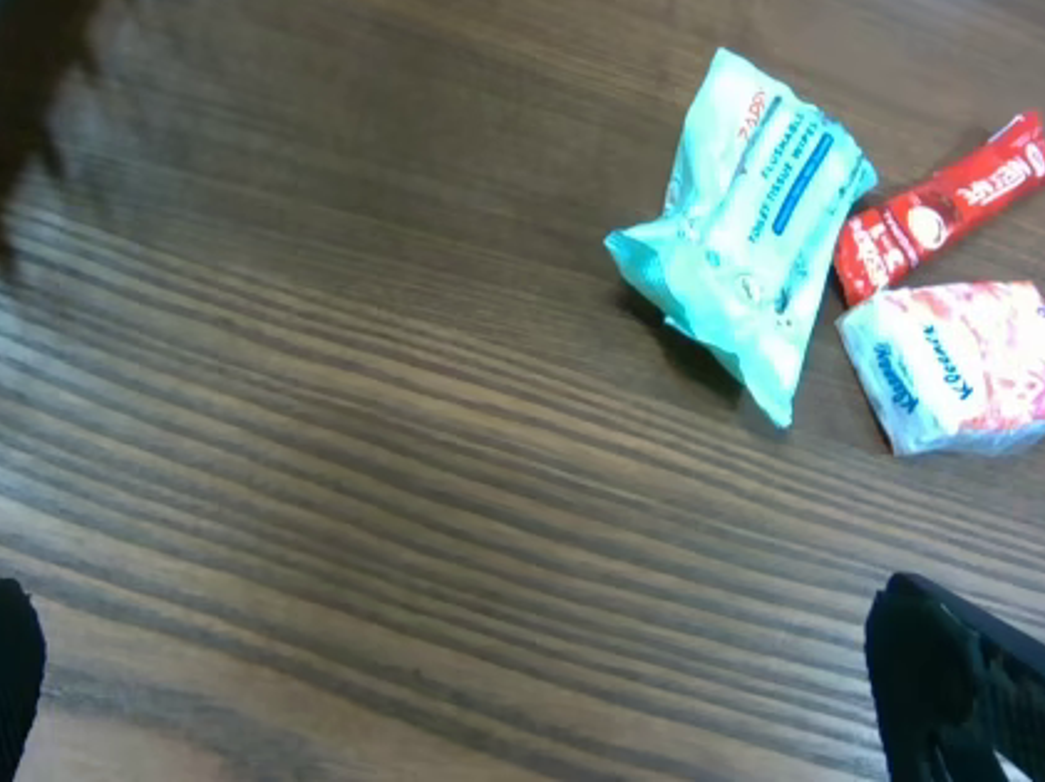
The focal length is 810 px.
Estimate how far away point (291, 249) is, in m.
0.256
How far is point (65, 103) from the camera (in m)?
0.256
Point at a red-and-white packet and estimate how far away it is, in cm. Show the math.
Location: (894, 234)
Endpoints: (928, 182), (960, 235)
Size in pixels = sqrt((960 - 928)^2 + (235 - 182)^2) = 62 px
Physical size ≈ 2.5 cm
Distance from the camera = focal length * physical size / size in pixels = 810 * 2.5 / 62 = 32.7 cm
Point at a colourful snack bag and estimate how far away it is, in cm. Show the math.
Location: (979, 383)
Endpoints: (931, 289), (1009, 447)
Size in pixels = sqrt((1009 - 931)^2 + (447 - 289)^2) = 176 px
Physical size ≈ 6.0 cm
Distance from the camera = focal length * physical size / size in pixels = 810 * 6.0 / 176 = 27.6 cm
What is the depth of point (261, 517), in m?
0.221
